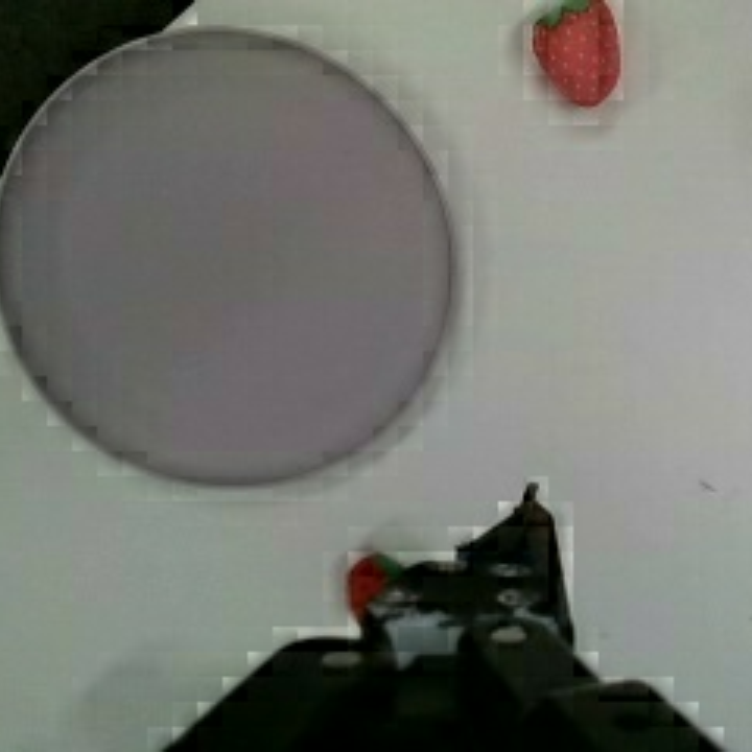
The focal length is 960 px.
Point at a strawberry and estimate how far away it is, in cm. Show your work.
Location: (578, 51)
Opposite edges: (534, 54), (618, 54)
Size in the image = 618 - 534 = 84 px
True size: about 4.5 cm
Distance from the camera = focal length * true size / size in the image = 960 * 4.5 / 84 = 51.4 cm
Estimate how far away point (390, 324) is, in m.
0.510
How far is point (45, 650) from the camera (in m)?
0.516
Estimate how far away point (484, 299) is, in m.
0.529
